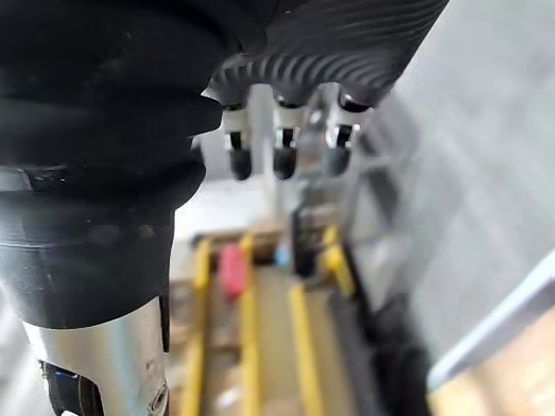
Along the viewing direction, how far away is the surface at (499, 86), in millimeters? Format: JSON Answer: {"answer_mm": 960}
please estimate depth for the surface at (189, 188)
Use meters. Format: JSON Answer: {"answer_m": 0.067}
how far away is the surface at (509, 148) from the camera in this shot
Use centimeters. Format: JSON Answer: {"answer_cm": 95.3}
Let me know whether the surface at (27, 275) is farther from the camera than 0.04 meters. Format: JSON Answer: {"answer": true}
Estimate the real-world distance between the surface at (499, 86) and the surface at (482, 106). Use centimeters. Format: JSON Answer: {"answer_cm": 7.7}
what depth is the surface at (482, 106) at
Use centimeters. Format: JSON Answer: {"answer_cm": 102.8}
